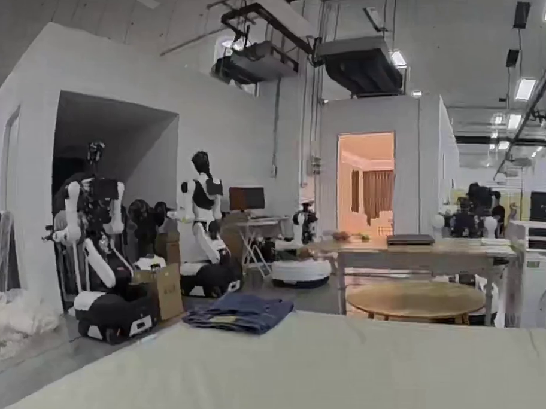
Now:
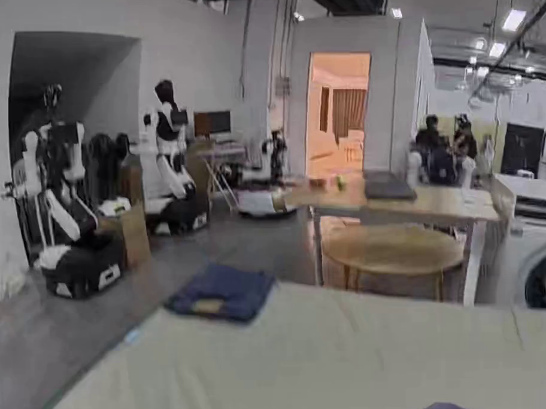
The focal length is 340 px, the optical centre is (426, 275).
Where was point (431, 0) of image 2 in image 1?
[448, 79]
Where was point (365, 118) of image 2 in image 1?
[393, 195]
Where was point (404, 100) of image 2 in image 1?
[429, 177]
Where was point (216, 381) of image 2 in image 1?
[219, 372]
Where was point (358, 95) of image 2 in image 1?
[386, 176]
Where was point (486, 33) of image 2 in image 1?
[503, 108]
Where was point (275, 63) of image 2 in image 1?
[305, 143]
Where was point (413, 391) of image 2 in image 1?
[416, 386]
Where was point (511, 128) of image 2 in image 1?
[535, 195]
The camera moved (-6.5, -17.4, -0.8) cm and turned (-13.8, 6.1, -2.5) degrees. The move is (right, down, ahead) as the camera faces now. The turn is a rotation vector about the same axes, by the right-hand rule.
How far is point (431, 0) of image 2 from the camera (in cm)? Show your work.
In image 1: (448, 79)
Lens distortion: too large to triangulate
Depth by eye ≈ 650.7 cm
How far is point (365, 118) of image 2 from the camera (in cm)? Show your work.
In image 1: (393, 195)
Lens distortion: too large to triangulate
Depth by eye ≈ 560.2 cm
